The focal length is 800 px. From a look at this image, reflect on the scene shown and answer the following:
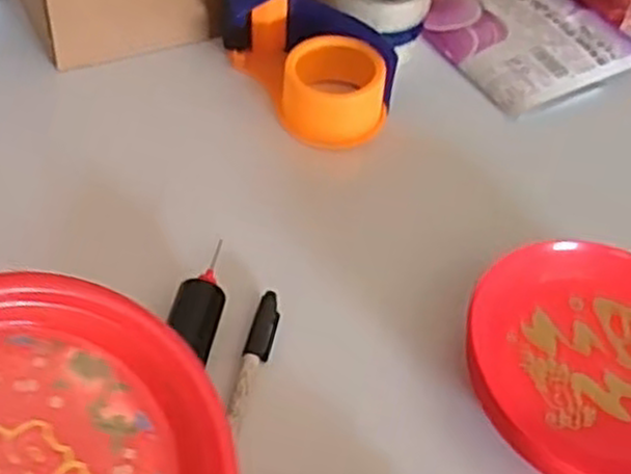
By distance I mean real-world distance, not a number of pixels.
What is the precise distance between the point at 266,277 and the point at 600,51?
34.3cm

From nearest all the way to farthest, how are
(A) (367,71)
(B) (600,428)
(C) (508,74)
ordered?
(B) (600,428) → (A) (367,71) → (C) (508,74)

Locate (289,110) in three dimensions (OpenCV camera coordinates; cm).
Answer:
(-1.9, -8.9, 56.5)

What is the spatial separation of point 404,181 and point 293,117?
8.9 cm

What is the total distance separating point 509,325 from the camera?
1.458 feet

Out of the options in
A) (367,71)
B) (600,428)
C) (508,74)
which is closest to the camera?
(600,428)

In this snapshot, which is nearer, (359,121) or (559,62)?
(359,121)

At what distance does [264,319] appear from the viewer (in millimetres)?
460

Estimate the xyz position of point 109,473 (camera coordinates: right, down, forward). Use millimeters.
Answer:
(-84, 96, 318)

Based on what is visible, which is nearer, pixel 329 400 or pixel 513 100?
pixel 329 400

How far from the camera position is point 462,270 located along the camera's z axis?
510 mm

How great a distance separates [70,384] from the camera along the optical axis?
0.318m

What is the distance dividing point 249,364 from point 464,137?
25.3cm

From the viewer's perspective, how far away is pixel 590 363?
451mm

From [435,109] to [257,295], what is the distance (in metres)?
0.224

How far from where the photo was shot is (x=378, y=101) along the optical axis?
557mm

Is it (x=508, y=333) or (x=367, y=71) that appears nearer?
(x=508, y=333)

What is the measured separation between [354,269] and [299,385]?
92 mm

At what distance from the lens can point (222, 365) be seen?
43.1cm

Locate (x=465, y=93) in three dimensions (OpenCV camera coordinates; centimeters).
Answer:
(11.2, -10.9, 61.4)

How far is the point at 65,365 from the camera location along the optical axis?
0.319 metres

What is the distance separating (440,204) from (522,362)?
0.142 metres

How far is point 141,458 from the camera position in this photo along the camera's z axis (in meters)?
0.327
